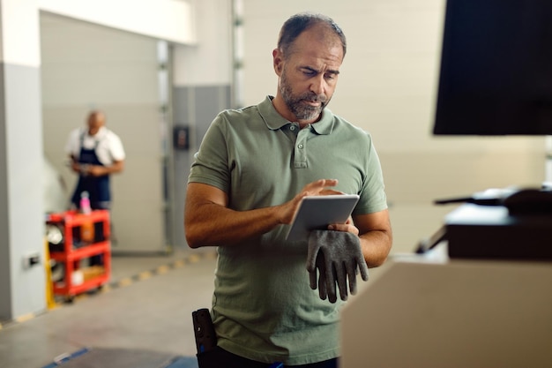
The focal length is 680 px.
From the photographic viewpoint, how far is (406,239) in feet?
25.1

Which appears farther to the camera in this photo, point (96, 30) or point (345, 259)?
point (96, 30)

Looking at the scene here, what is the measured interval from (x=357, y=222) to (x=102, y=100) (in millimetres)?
7100

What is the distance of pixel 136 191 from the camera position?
8.53 metres

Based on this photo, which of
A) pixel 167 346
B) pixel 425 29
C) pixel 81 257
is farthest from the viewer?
pixel 425 29

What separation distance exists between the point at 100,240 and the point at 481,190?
4.05m

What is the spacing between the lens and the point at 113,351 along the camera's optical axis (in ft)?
15.4

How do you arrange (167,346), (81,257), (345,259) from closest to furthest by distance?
(345,259) → (167,346) → (81,257)

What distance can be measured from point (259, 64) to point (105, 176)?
2267mm

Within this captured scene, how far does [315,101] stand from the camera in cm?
185

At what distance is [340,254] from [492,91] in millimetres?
626

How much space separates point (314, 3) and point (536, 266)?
23.7 ft

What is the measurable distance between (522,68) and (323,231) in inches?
26.3

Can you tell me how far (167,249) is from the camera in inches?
332

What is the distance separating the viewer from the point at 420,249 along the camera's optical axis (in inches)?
39.4

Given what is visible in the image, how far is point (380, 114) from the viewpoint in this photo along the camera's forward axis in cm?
761

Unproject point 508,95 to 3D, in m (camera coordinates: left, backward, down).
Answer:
(-0.35, -1.04, -0.13)

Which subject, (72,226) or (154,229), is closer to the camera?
(72,226)

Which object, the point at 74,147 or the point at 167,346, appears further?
the point at 74,147

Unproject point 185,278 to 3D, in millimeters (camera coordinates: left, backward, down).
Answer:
(941, -7082, 982)

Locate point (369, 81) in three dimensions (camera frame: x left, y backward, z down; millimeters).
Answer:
(-1051, -7613, -1145)

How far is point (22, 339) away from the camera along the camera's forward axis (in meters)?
4.91

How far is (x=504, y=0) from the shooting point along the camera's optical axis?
3.37 feet
